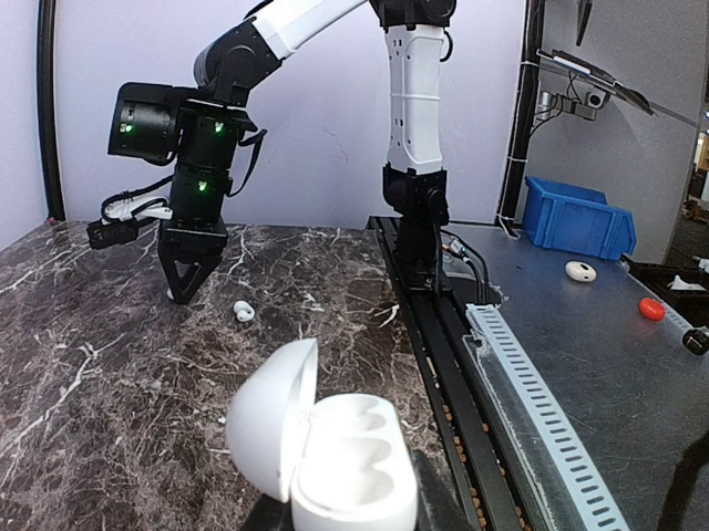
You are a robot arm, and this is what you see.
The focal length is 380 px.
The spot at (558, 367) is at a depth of 35.7 cm.
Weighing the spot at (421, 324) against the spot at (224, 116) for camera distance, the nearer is the spot at (224, 116).
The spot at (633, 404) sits 29.8 cm from the camera.
